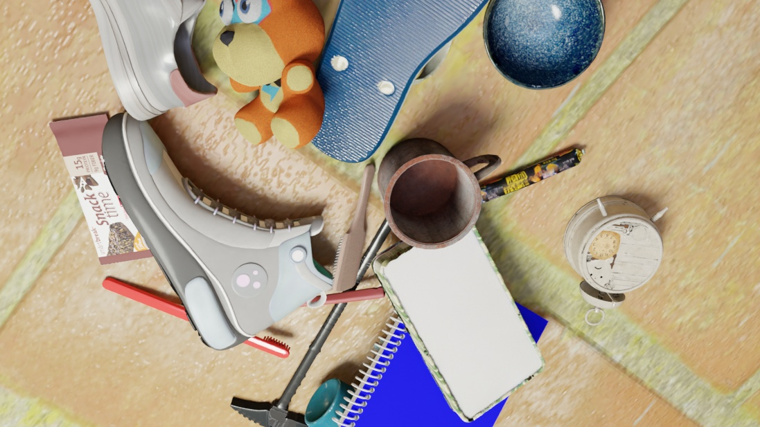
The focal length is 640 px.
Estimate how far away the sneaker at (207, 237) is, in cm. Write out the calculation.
Edges: (122, 112), (251, 337)
Real size across the line of sight ~ 25.9 cm
Size in pixels = sqrt((251 - 122)**2 + (337 - 112)**2) = 259 px
Depth = focal length * real size / size in pixels = 640 * 25.9 / 259 = 64.0 cm
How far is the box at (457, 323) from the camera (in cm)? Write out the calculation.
Edges: (400, 243), (490, 409)
Real size across the line of sight ~ 20.3 cm
Size in pixels = sqrt((490 - 400)**2 + (409 - 243)**2) = 189 px
Depth = focal length * real size / size in pixels = 640 * 20.3 / 189 = 68.7 cm
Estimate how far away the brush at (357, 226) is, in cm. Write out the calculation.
Edges: (371, 163), (340, 292)
Real size across the line of sight ~ 14.0 cm
Size in pixels = sqrt((371 - 340)**2 + (292 - 163)**2) = 133 px
Depth = focal length * real size / size in pixels = 640 * 14.0 / 133 = 67.4 cm
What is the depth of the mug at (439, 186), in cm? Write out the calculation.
Edges: (380, 163), (500, 163)
Real size across the line of sight ~ 11.8 cm
Size in pixels = 500 - 380 = 120 px
Depth = focal length * real size / size in pixels = 640 * 11.8 / 120 = 62.9 cm
